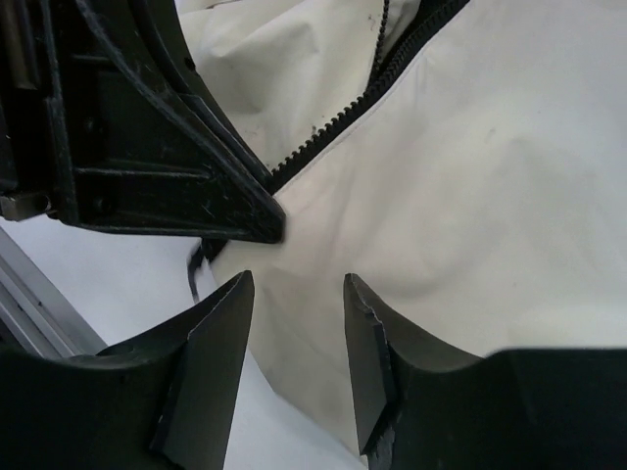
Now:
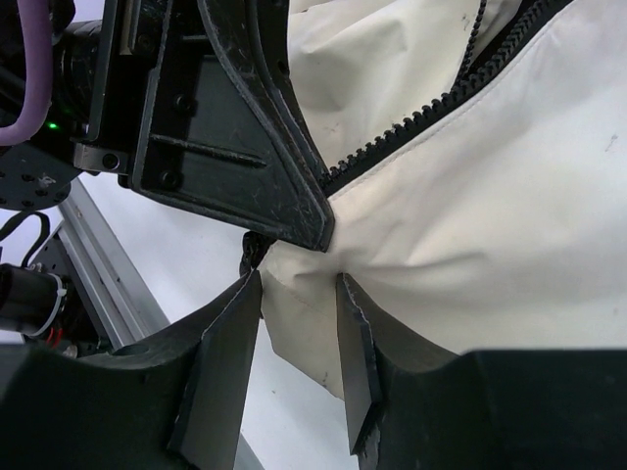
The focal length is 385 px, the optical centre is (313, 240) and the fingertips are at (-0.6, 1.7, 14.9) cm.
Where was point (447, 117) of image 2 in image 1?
[358, 119]
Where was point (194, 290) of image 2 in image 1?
[128, 306]
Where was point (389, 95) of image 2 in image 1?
[307, 96]
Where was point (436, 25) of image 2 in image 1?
[344, 27]
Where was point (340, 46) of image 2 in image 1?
[252, 49]
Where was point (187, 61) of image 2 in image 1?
[85, 83]
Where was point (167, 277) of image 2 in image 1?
[94, 296]
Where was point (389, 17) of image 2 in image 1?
[298, 18]
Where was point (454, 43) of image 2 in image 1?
[363, 44]
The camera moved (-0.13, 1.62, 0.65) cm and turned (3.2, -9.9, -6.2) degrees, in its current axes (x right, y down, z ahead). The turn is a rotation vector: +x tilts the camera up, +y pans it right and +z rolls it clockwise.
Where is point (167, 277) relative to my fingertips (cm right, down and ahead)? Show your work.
Match in image 1: (94, 296)
Lens distortion: small
With the camera's turn undone = (94, 296) rotated by (-3.2, 9.9, 6.2) degrees = (168, 294)
Disparity in y = 294 - 277 = 17 px
Pixels from centre = 294 - 240 = 54 px
Depth = (focal length * move down - pixels from centre * move ahead) / disparity = (385 * 1.62 - 54 * 0.65) / 17 = (623.7 - 35.1) / 17 = 588.6 / 17 = 34.6 cm
Right of the camera ~ -13.3 cm
Down from the camera ~ 3.3 cm
Offset = (right, down, depth) - fingertips = (-13.3, 3.3, 34.6) - (-0.6, 1.7, 14.9) = (-12.7, 1.6, 19.7) cm
If I closed now, would that point be between the fingertips? no
